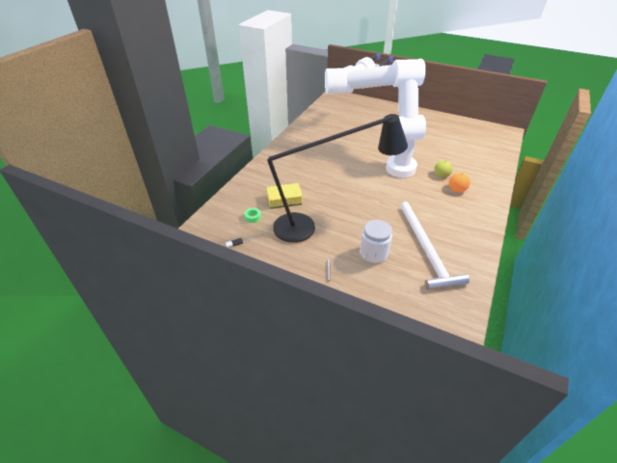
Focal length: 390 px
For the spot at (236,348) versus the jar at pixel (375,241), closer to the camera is the spot at (236,348).
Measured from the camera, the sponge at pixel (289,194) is 1.250 meters away.
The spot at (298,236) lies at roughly 1.139 meters from the camera.
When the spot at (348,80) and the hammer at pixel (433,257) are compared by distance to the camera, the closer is the hammer at pixel (433,257).
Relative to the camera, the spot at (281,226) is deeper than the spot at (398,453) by 0.482 meters.
